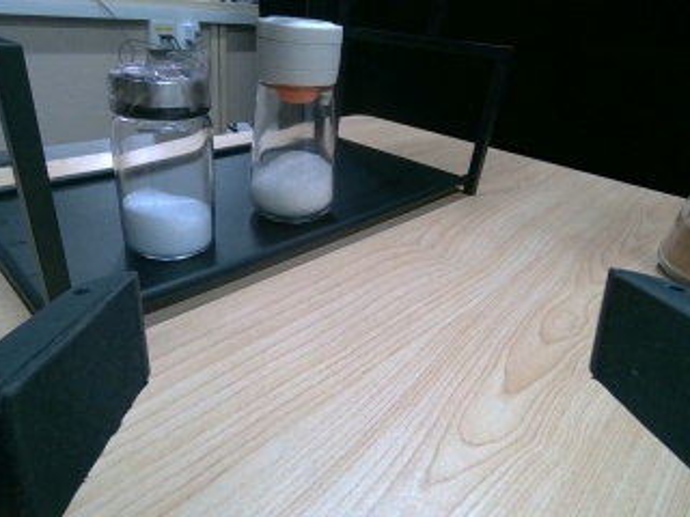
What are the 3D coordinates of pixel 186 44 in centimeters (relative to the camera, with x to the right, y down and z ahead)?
(-60.5, -81.9, 175.1)

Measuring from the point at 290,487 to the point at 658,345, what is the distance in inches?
6.53

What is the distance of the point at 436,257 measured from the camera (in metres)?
0.41

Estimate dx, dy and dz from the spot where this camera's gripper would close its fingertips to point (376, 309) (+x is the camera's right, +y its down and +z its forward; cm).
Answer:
(1.8, 2.8, 21.6)

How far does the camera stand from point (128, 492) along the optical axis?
0.623 ft

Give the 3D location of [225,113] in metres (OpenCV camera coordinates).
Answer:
(-0.522, -0.633, 2.013)

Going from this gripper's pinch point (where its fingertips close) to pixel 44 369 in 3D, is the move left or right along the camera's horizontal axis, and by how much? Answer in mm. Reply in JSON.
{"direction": "left", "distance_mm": 43}

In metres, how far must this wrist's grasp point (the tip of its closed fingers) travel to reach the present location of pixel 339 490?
0.13

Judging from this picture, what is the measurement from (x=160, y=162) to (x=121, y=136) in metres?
0.03

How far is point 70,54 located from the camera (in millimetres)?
1484

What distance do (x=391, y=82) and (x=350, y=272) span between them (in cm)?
105.0

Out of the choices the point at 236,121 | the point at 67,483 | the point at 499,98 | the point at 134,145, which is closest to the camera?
the point at 67,483

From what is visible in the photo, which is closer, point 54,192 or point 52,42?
point 54,192

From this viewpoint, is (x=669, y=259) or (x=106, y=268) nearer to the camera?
(x=106, y=268)

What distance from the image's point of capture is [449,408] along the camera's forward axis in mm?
254

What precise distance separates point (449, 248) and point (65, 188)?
0.37 meters

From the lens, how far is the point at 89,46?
4.971ft

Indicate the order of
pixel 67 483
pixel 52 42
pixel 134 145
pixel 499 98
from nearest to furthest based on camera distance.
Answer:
pixel 67 483 < pixel 134 145 < pixel 499 98 < pixel 52 42

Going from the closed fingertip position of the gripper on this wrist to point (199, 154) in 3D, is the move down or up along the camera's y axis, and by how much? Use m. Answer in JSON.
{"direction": "up", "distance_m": 0.080}

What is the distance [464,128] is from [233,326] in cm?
98.5

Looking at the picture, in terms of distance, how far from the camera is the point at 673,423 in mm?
78

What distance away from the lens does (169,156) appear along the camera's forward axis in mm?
306

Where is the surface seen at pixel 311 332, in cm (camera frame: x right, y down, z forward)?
(-2.2, 4.8, 30.0)

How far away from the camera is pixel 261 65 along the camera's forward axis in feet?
1.18

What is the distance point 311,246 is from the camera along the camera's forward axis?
1.291ft

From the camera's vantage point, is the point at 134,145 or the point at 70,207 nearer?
the point at 134,145

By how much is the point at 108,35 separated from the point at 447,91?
118.4 centimetres
